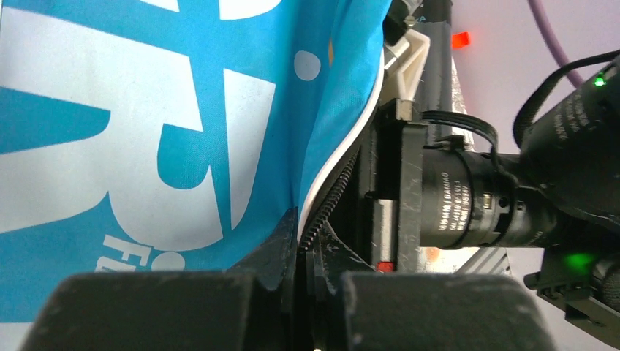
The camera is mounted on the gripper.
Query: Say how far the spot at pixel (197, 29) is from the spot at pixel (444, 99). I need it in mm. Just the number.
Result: 417
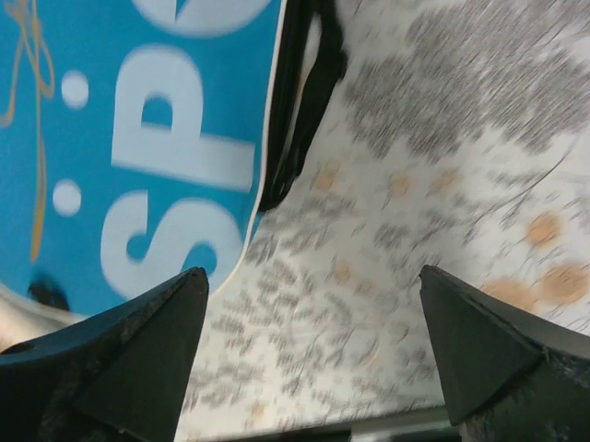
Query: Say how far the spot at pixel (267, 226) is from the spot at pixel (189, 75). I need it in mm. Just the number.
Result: 105
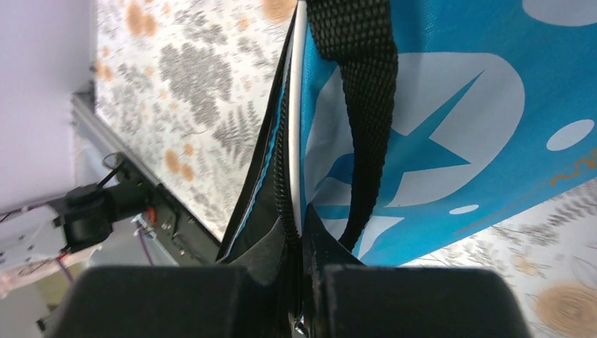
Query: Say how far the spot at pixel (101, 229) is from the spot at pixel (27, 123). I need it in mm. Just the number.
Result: 363
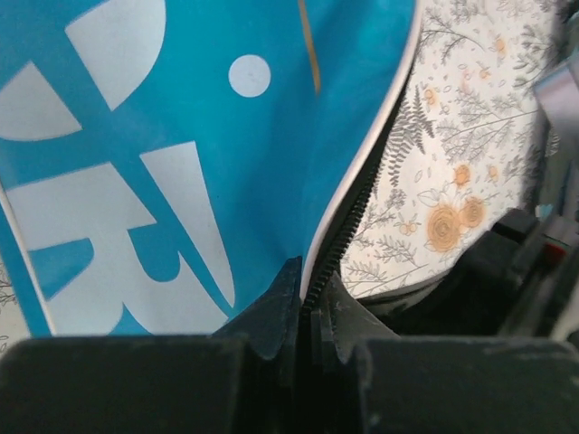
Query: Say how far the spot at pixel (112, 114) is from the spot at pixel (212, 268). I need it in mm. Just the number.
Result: 104
